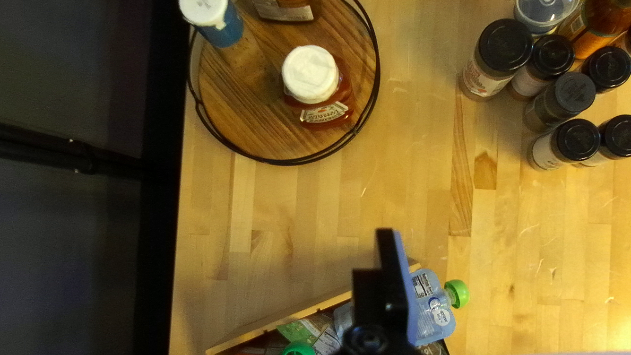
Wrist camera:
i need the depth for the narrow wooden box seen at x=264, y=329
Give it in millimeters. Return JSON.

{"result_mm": 534}

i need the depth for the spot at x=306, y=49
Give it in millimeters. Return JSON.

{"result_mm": 484}

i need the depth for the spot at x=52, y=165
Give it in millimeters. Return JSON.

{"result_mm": 660}

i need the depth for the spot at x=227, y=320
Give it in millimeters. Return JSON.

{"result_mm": 645}

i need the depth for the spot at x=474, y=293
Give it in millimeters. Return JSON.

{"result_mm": 609}

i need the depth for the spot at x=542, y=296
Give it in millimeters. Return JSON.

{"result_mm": 598}

